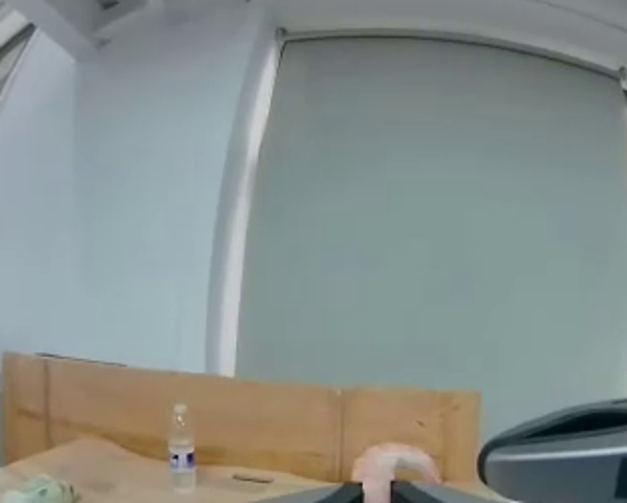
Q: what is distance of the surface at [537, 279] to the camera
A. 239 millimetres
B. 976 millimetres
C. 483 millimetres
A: B
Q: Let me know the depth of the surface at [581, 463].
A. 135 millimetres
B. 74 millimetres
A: B
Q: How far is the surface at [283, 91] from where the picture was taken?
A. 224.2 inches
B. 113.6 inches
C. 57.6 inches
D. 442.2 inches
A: C
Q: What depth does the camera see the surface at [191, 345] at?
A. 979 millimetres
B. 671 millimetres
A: A
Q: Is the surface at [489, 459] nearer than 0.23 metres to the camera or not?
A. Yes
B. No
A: A
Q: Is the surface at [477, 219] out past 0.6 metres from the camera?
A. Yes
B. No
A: A
